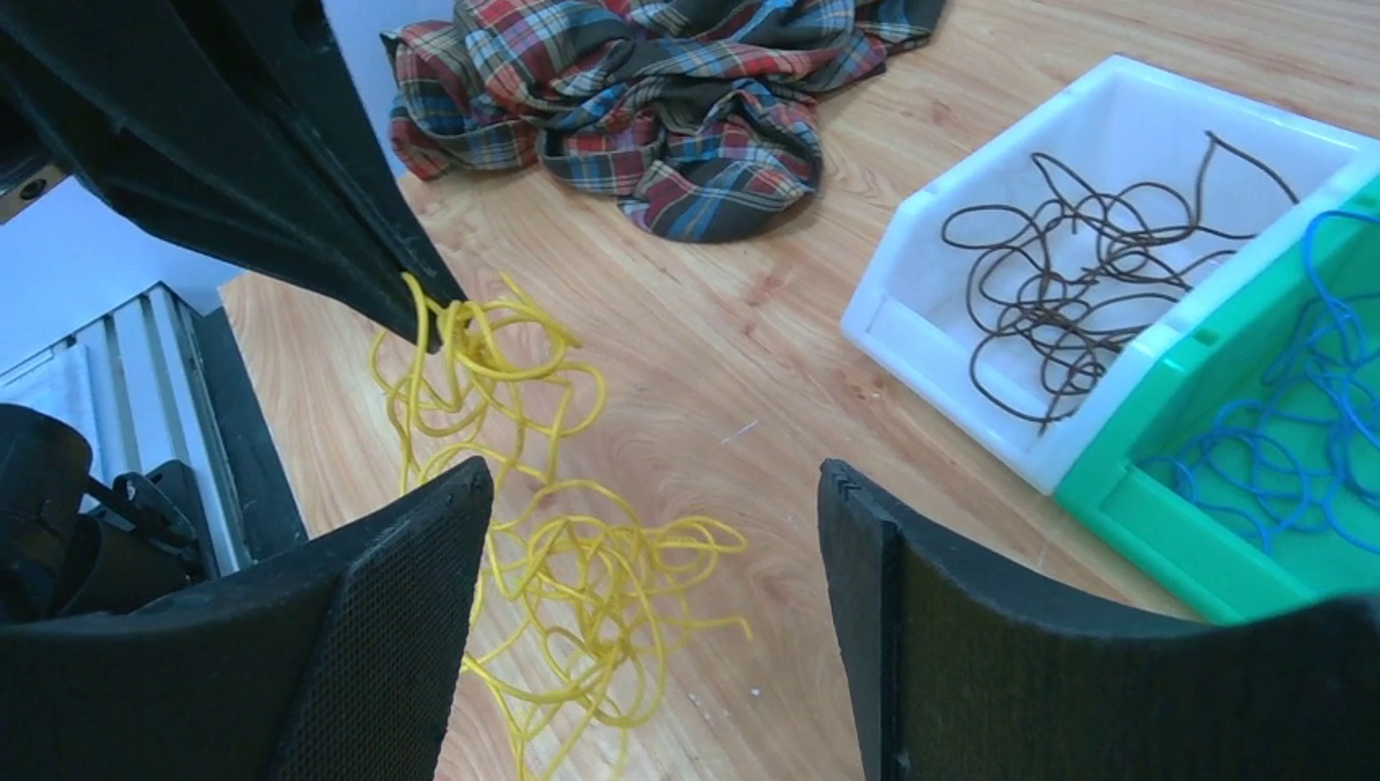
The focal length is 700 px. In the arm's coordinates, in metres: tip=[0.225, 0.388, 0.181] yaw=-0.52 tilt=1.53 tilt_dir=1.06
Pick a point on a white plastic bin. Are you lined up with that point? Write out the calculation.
White plastic bin: pixel (1128, 121)
Spot straight below the gripper: (760, 690)
Offset right in the picture: about 0.203 m
Offset up in the picture: about 0.231 m
Picture right, in the arm's axes = (cos(yaw), sin(yaw)) = (cos(-0.52), sin(-0.52)) = (0.868, -0.497)
Picture up, in the arm's axes = (-sin(yaw), cos(yaw)) = (0.497, 0.868)
Move = offset right * picture right + offset up * picture up = 0.203 * (0.868, -0.497) + 0.231 * (0.497, 0.868) = (0.291, 0.100) m
New position = tip + move = (0.225, 0.388) + (0.291, 0.100) = (0.516, 0.488) m
Length of the move = sqrt(0.291^2 + 0.100^2) = 0.308 m
Lined up (within 0.02 m)? 0.308 >= 0.02, so no
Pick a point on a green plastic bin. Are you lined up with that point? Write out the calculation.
Green plastic bin: pixel (1239, 584)
Spot straight below the gripper: (760, 690)
Offset right in the picture: about 0.164 m
Offset up in the picture: about 0.012 m
Picture right, in the arm's axes = (cos(yaw), sin(yaw)) = (cos(-0.52), sin(-0.52)) = (0.868, -0.497)
Picture up, in the arm's axes = (-sin(yaw), cos(yaw)) = (0.497, 0.868)
Move = offset right * picture right + offset up * picture up = 0.164 * (0.868, -0.497) + 0.012 * (0.497, 0.868) = (0.148, -0.071) m
New position = tip + move = (0.225, 0.388) + (0.148, -0.071) = (0.373, 0.317) m
Length of the move = sqrt(0.148^2 + (-0.071)^2) = 0.164 m
Lined up (within 0.02 m)? 0.164 >= 0.02, so no
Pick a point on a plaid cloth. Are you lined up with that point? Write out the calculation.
Plaid cloth: pixel (648, 93)
Spot straight below the gripper: (760, 690)
Offset right in the picture: about -0.039 m
Offset up in the picture: about 0.340 m
Picture right, in the arm's axes = (cos(yaw), sin(yaw)) = (cos(-0.52), sin(-0.52)) = (0.868, -0.497)
Picture up, in the arm's axes = (-sin(yaw), cos(yaw)) = (0.497, 0.868)
Move = offset right * picture right + offset up * picture up = -0.039 * (0.868, -0.497) + 0.340 * (0.497, 0.868) = (0.135, 0.315) m
New position = tip + move = (0.225, 0.388) + (0.135, 0.315) = (0.360, 0.703) m
Length of the move = sqrt(0.135^2 + 0.315^2) = 0.343 m
Lined up (within 0.02 m)? 0.343 >= 0.02, so no
